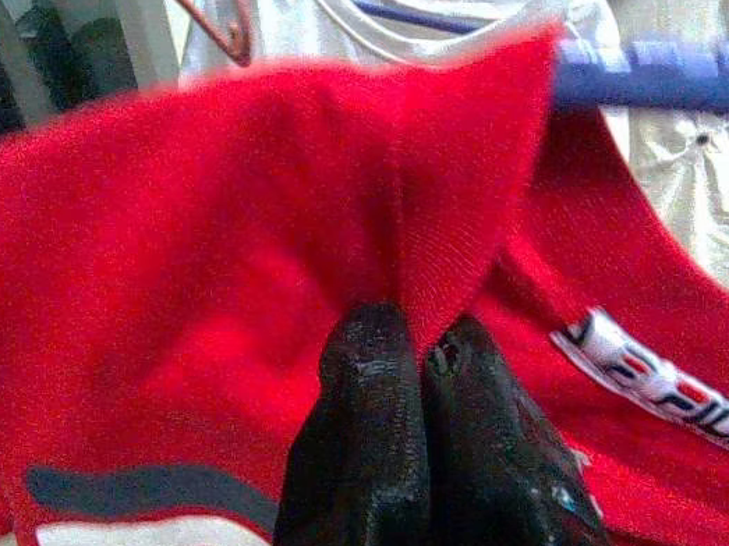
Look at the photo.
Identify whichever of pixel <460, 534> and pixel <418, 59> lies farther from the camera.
pixel <418, 59>
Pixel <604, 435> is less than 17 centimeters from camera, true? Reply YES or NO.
YES
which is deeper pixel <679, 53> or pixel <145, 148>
pixel <145, 148>
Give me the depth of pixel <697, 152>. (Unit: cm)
59.3 centimeters
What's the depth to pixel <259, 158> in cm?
8.5 centimeters
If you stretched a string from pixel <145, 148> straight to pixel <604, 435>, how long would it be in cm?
10.0 centimeters
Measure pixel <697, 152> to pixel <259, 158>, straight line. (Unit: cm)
63.8 centimeters
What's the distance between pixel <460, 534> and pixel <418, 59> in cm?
38.3 centimeters
